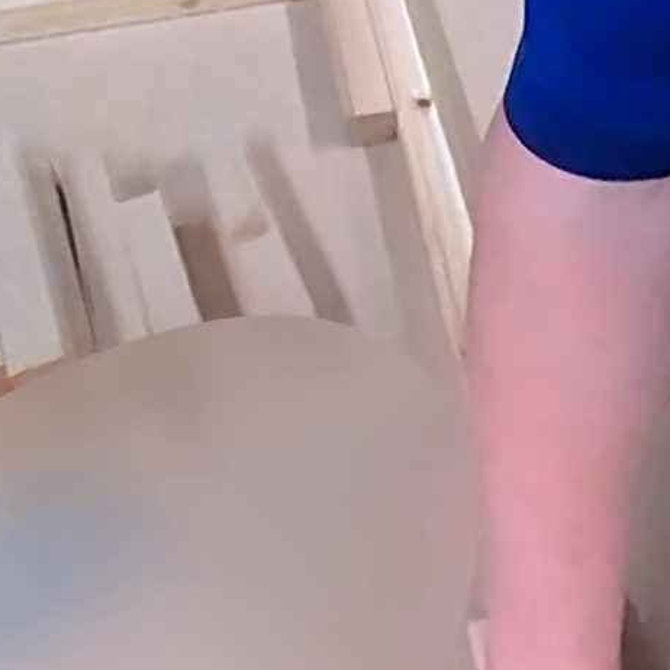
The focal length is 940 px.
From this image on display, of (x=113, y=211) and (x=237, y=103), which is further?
(x=237, y=103)

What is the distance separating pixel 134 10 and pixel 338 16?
7.19 inches

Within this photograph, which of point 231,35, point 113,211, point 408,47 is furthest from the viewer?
point 231,35

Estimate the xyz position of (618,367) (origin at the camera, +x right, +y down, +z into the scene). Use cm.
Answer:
(10.2, 1.2, 33.4)

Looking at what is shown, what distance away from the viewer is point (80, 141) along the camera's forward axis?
70.8 centimetres

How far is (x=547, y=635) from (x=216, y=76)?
1.809 ft

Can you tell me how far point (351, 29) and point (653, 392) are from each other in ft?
1.614

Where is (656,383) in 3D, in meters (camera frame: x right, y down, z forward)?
(0.119, 0.018, 0.341)

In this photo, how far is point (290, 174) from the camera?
0.694 m

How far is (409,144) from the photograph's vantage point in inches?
26.55

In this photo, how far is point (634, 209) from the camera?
12.15 inches

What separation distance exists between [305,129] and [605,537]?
448 millimetres

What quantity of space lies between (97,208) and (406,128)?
0.223 m

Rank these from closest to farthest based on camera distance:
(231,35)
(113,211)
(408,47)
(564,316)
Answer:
(564,316)
(113,211)
(408,47)
(231,35)

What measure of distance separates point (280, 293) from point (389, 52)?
23.3 cm

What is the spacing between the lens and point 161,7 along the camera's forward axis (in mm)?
804

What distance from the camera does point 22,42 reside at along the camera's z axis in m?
0.789

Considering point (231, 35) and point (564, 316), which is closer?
point (564, 316)

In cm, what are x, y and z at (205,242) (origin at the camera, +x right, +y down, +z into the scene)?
(-9.3, -6.7, 69.2)

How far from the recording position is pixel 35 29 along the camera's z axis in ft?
2.613

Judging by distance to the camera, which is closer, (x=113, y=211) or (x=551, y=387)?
(x=551, y=387)

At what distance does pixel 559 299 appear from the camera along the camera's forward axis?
0.324 m

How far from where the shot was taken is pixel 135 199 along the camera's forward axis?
65.6cm
